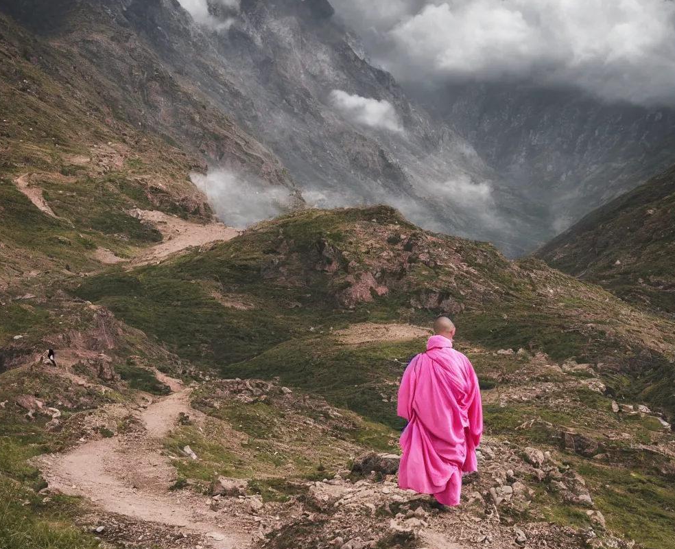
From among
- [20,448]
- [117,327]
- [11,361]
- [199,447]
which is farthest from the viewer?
[117,327]

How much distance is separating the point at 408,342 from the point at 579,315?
19.2 metres

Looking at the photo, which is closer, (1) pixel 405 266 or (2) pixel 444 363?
(2) pixel 444 363

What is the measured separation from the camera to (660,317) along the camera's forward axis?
7450 cm

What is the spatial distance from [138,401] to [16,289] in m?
30.5

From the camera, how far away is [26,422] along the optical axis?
91.1ft

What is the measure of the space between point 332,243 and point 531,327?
2672 cm

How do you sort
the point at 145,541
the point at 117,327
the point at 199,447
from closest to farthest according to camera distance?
the point at 145,541, the point at 199,447, the point at 117,327

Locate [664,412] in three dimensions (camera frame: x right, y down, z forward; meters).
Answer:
(20.33, 8.56, 37.36)

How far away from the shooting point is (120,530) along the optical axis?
54.6 feet

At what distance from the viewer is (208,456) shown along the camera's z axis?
27.6 m

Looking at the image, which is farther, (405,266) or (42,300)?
(405,266)

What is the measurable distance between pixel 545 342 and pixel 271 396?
2633 centimetres

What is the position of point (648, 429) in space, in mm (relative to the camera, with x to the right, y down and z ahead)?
(17760, 8874, 34279)

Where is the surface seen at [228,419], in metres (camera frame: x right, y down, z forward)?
(-6.40, 8.49, 34.98)

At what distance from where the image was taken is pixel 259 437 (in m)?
32.7

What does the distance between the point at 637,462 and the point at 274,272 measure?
5204 centimetres

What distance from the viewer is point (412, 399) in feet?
45.8

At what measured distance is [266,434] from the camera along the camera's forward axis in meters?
33.2

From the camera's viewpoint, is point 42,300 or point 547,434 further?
point 42,300

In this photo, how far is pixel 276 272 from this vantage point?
73645 mm

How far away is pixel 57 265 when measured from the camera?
79.2m

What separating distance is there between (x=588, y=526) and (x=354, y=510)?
6.99 m
